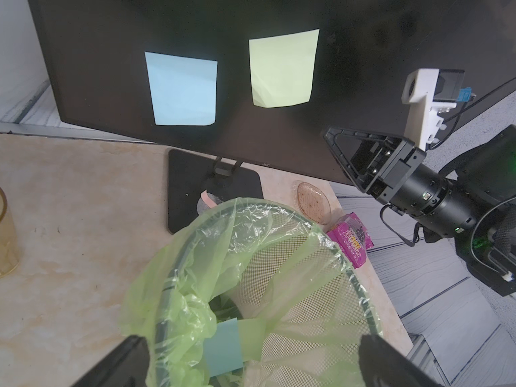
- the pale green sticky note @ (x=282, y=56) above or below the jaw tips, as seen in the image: Above.
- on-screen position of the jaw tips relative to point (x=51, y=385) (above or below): Above.
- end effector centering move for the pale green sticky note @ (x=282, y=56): Right: 4.3 cm / up: 11.6 cm.
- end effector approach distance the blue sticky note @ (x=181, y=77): 22.9 cm.
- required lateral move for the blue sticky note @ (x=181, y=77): Left.
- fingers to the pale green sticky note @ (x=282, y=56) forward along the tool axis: 23.0 cm.
